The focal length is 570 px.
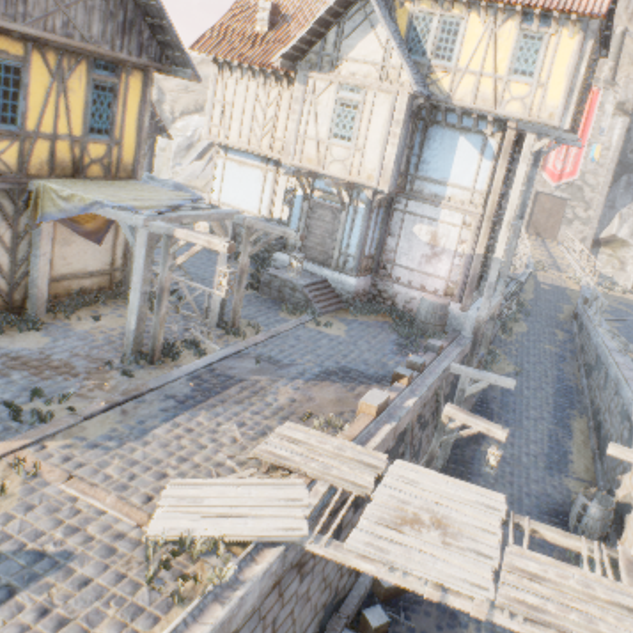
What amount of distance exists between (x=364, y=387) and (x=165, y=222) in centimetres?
558

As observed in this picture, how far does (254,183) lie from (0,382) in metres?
13.0

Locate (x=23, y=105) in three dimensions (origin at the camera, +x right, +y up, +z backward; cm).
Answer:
(-575, 431, -1235)

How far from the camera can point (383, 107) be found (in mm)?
16756

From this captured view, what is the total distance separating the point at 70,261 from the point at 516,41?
43.1ft

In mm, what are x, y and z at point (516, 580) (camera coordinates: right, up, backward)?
(2758, -3576, -7611)

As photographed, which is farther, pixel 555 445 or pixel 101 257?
pixel 555 445

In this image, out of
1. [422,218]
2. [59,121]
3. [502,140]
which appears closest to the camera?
[59,121]

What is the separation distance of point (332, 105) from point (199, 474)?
12.5 meters

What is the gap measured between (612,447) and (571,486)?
5024mm

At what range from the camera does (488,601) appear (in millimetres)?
7281

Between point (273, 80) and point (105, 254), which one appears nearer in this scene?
point (105, 254)

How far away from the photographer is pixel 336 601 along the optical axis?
10.8 metres

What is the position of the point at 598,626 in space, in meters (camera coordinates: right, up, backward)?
(3.63, -3.96, -7.02)

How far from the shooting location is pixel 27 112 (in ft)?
40.8

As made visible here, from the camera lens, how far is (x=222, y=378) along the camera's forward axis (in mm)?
12562

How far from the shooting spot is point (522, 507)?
1532cm

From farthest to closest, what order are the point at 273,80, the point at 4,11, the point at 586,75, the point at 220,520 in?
the point at 273,80 > the point at 586,75 > the point at 4,11 > the point at 220,520

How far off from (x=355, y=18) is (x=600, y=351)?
14360mm

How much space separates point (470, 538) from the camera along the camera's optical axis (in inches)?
329

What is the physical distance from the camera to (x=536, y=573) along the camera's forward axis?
25.4 feet

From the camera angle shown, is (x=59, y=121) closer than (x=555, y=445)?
Yes

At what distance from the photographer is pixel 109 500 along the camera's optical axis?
8564mm
